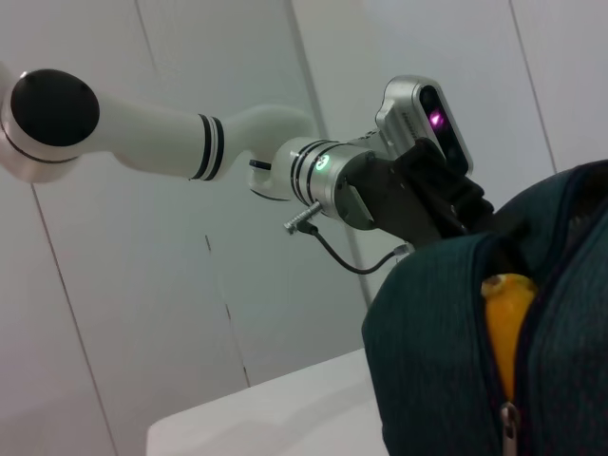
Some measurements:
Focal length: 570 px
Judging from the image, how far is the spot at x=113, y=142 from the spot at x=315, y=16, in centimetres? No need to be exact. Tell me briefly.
The distance separating the spot at x=113, y=142 and the spot at x=315, y=16 is roughly 86 cm.
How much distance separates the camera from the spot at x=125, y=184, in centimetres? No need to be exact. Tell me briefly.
The depth of the spot at x=125, y=184 is 139 cm.
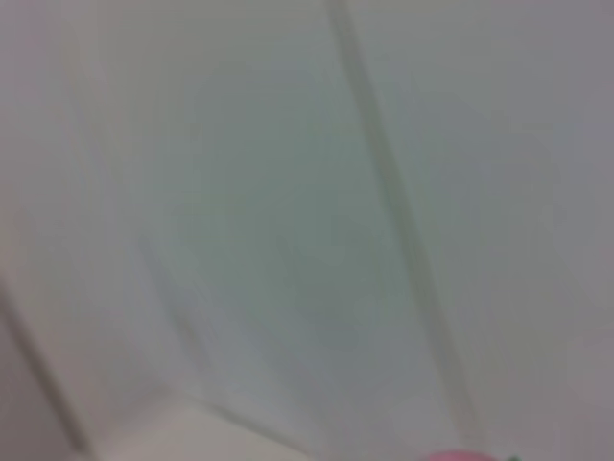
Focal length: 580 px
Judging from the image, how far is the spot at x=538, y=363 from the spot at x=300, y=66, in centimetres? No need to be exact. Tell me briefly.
The distance separating the spot at x=538, y=363 and the spot at x=300, y=66 is roughly 23 cm.
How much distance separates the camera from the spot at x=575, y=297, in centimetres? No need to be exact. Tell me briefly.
The depth of the spot at x=575, y=297 is 31 cm.
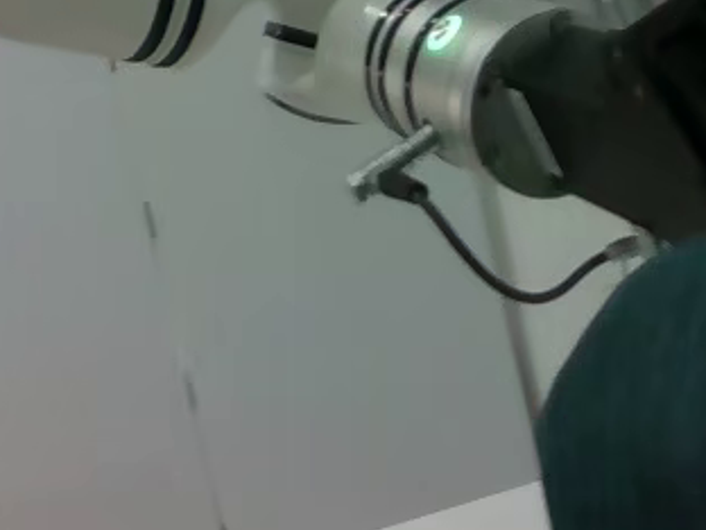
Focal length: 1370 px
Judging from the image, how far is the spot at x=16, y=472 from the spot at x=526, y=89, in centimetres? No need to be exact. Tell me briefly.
The distance separating the spot at x=16, y=472 and the spot at x=526, y=89 is roughly 112 cm.
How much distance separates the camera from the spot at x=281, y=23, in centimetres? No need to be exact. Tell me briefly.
The depth of the spot at x=281, y=23 is 52 cm.
